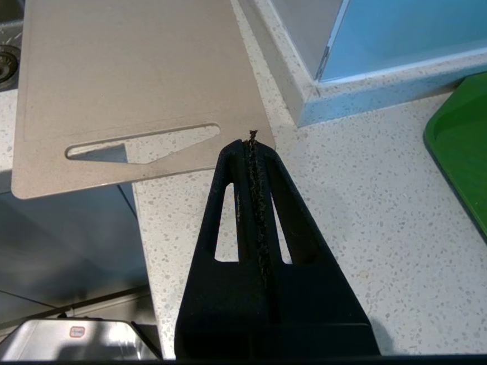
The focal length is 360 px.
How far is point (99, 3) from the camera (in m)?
0.441
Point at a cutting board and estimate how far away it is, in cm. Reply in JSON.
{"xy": [136, 67], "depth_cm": 39.4}
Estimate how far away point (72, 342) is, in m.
0.863
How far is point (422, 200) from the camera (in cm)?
33.0
